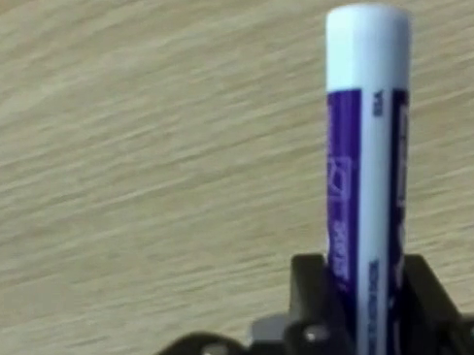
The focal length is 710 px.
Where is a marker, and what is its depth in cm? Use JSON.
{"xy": [365, 27], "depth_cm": 14.3}
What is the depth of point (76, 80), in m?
0.233
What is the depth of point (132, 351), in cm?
24.3
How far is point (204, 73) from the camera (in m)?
0.225
